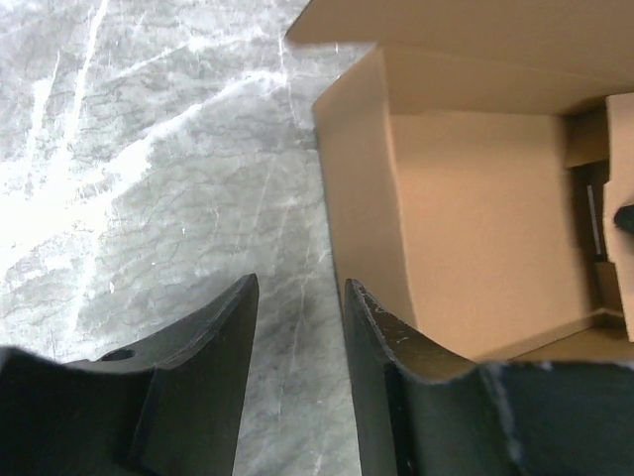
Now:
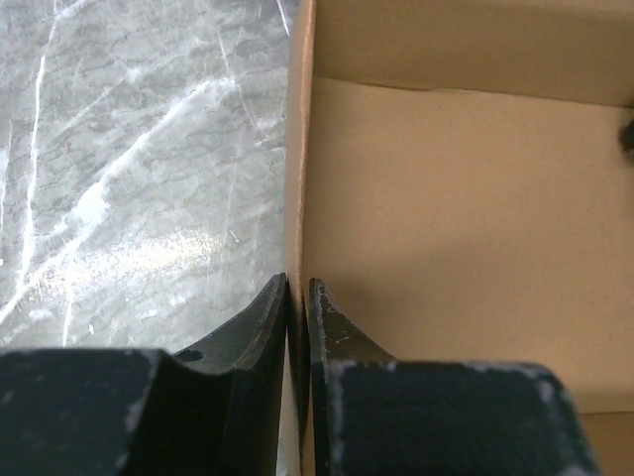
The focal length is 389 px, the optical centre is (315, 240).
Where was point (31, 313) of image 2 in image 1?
[48, 260]
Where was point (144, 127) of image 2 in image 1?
[197, 98]
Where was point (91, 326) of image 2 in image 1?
[112, 284]
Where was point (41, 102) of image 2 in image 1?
[96, 42]
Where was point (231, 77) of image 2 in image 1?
[283, 74]
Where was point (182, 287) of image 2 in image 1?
[209, 260]
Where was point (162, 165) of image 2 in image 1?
[209, 138]
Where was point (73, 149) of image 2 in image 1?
[123, 99]
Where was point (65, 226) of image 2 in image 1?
[101, 176]
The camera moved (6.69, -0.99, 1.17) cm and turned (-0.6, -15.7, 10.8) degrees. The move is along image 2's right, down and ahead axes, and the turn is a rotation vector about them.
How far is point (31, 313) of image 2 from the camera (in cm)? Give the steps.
In image 1: (48, 260)
Lens distortion: small
Corrected for the turn = (48, 260) rotated by (0.6, 15.7, -10.8) degrees = (189, 288)
Parallax in x = 189 − 31 = 158 px
Pixels from centre = 189 − 315 = -126 px
Depth = (focal length × move right − pixels from centre × move ahead) ÷ parallax = (389 × 6.69 − (-126) × 1.17) ÷ 158 = (2602.41 − (-147.42)) ÷ 158 = 2749.83 ÷ 158 = 17.4 cm
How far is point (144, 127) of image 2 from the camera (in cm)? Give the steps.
In image 1: (197, 98)
Lens distortion: small
Corrected for the turn = (197, 98) rotated by (0.6, 15.7, -10.8) degrees = (283, 115)
Parallax in x = 283 − 144 = 139 px
Pixels from centre = 283 − 315 = -32 px
Depth = (focal length × move right − pixels from centre × move ahead) ÷ parallax = (389 × 6.69 − (-32) × 1.17) ÷ 139 = (2602.41 − (-37.44)) ÷ 139 = 2639.85 ÷ 139 = 19.0 cm
